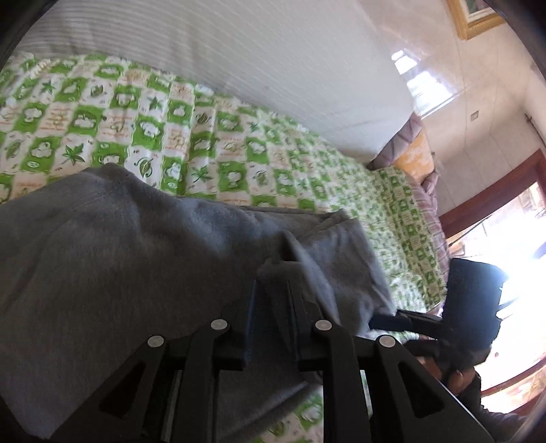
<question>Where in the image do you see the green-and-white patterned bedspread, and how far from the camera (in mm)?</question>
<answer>(x=143, y=112), 180 mm</answer>
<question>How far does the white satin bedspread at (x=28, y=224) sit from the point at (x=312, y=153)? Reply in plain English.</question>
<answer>There isn't a white satin bedspread in this view.</answer>
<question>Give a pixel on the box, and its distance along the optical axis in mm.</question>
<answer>I can't see the box here.</answer>
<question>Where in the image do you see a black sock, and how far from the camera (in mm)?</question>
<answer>I'd need a view that shows the black sock, and this one doesn't.</answer>
